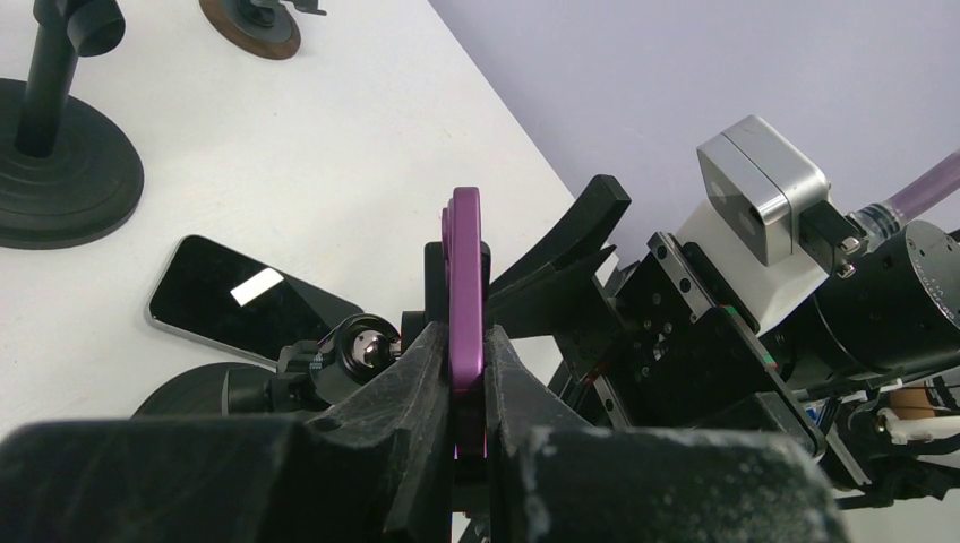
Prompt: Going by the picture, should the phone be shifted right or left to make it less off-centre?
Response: right

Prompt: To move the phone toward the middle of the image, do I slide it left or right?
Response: right

